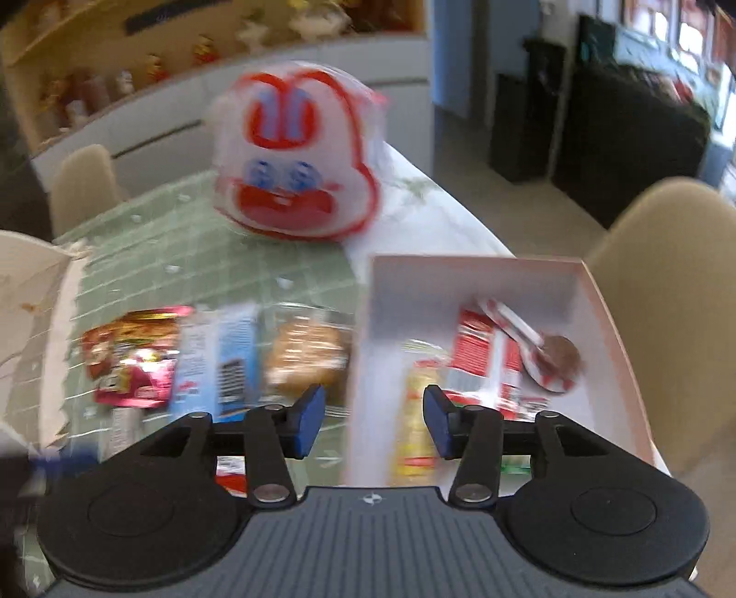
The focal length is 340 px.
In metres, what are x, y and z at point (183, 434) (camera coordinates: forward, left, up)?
(0.077, 0.049, -0.033)

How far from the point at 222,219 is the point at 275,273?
0.567 ft

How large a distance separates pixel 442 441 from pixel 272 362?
7.94 inches

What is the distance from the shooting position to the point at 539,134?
5.932ft

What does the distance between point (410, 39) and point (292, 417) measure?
4.675 ft

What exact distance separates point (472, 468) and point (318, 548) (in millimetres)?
36

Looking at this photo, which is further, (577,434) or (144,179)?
(144,179)

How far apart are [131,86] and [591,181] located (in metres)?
2.502

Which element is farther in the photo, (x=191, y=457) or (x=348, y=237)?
(x=348, y=237)

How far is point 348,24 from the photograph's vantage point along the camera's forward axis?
3.296 ft

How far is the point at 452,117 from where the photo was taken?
291.2 centimetres

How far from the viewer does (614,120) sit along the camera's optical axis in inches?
52.53

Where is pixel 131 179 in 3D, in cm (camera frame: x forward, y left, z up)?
(105.1, 95.3, 52.3)

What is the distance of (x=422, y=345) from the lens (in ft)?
0.990

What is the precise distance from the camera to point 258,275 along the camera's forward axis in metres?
0.380

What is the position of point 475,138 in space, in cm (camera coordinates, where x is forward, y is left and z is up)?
(254.4, -87.5, 144.6)

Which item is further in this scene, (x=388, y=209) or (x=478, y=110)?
(x=478, y=110)

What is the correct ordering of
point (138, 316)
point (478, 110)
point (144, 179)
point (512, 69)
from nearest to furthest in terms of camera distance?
1. point (138, 316)
2. point (144, 179)
3. point (512, 69)
4. point (478, 110)

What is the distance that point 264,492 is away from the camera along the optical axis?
0.056 metres

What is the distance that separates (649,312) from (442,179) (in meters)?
1.849

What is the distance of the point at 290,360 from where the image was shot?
26.4 centimetres

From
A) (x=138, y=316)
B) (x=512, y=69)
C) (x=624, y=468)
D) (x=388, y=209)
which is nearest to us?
(x=624, y=468)

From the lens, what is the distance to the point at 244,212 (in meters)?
0.383
